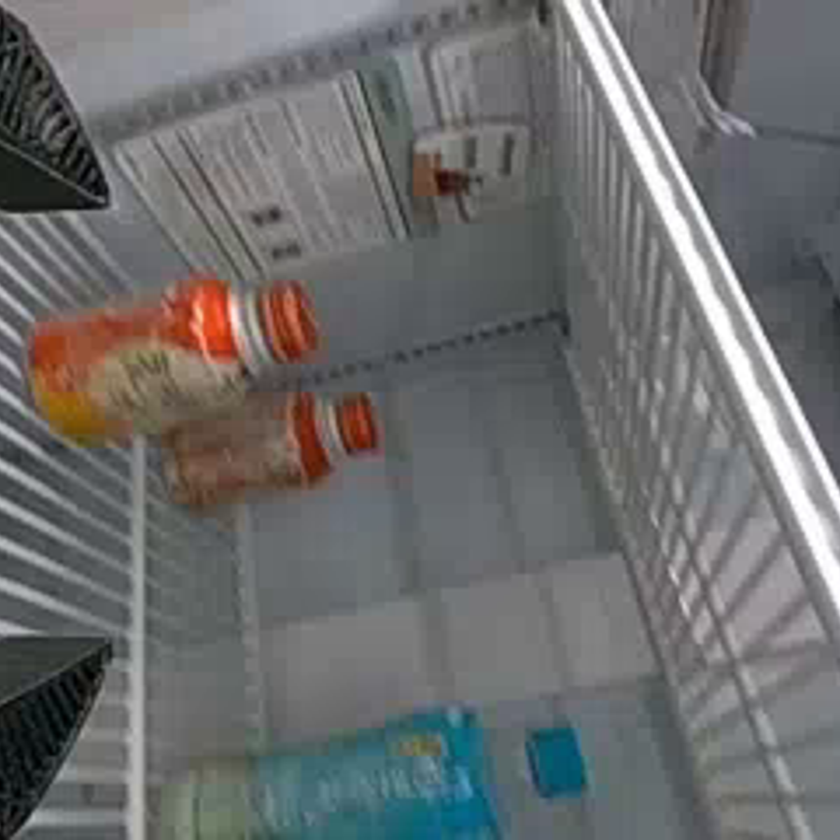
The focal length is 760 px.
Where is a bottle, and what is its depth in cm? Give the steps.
Pixel: (145, 365)
Endpoints: (37, 396), (313, 315)
Apparent size = √((313 - 37)² + (396 - 315)²) = 288 px
Actual size ≈ 13.1 cm
Distance from the camera = focal length · actual size / apparent size = 760 · 13.1 / 288 = 34.6 cm
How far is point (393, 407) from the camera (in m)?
0.636
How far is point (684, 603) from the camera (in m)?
0.405
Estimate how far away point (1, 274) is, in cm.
36.6
